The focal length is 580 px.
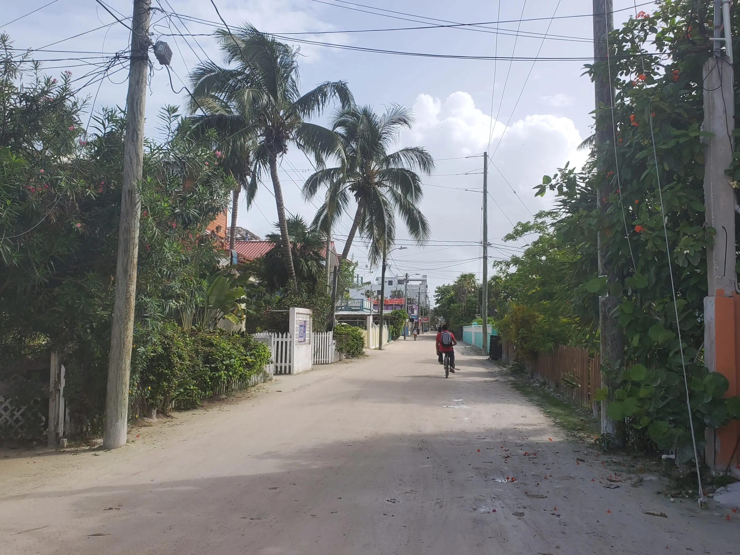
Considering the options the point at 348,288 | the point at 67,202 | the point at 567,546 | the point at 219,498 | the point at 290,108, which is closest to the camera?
the point at 567,546

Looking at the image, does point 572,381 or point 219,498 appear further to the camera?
point 572,381

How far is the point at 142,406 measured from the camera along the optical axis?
1005 centimetres

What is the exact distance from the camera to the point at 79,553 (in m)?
4.51

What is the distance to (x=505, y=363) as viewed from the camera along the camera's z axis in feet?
91.2

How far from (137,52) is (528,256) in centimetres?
1373

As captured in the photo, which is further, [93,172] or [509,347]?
[509,347]

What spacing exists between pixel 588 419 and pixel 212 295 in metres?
10.2

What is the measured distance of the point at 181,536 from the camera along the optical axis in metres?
4.86

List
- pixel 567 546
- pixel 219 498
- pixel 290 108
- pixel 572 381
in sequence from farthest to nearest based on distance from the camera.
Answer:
pixel 290 108
pixel 572 381
pixel 219 498
pixel 567 546

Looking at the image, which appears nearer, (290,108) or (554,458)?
(554,458)

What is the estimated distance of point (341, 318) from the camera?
49.8 metres

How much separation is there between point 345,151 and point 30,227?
19.4 metres

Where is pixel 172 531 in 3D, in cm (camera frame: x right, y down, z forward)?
(-170, 218, 498)

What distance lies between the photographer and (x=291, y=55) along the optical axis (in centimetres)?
2095

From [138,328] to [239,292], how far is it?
7.82m

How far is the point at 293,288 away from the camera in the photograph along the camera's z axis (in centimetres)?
2364

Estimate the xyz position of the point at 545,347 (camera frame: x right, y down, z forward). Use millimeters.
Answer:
(4949, 1973, 16344)

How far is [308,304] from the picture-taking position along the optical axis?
25.0 m

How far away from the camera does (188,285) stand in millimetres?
9398

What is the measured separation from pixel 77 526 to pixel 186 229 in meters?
5.05

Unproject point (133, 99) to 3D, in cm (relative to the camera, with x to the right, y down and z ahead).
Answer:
(-338, -254, 828)

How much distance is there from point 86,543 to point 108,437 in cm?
371
